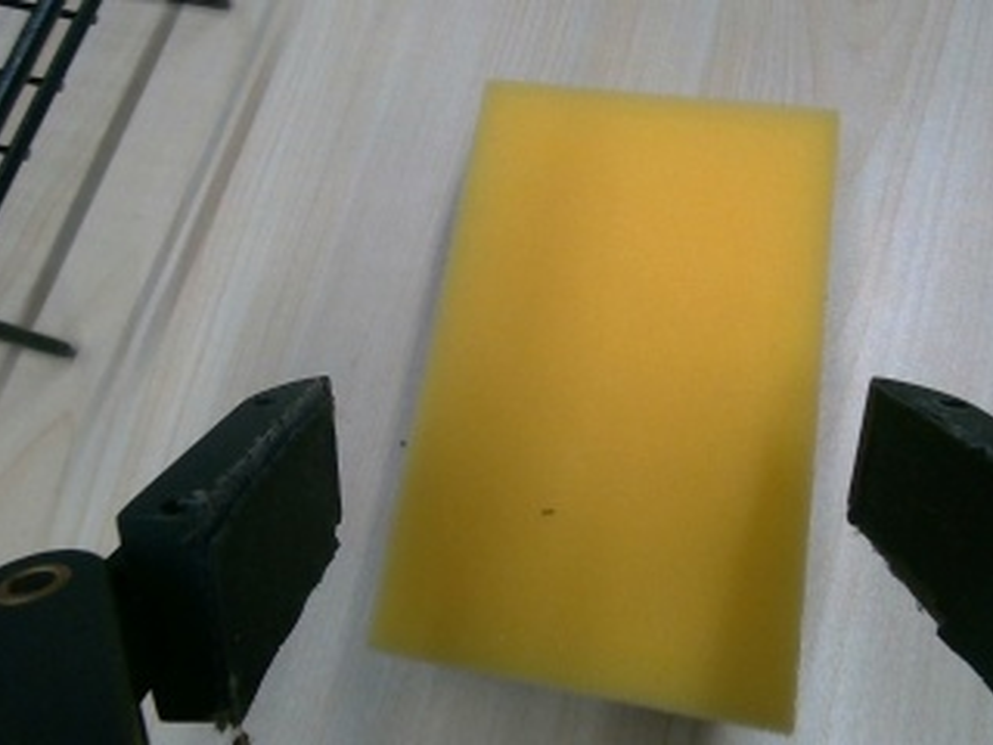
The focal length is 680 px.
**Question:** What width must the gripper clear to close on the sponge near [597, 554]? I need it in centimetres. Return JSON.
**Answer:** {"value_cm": 6.8}

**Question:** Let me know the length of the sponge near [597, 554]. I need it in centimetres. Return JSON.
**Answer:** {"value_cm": 10.7}

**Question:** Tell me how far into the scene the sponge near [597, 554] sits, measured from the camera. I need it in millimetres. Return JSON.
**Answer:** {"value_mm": 111}

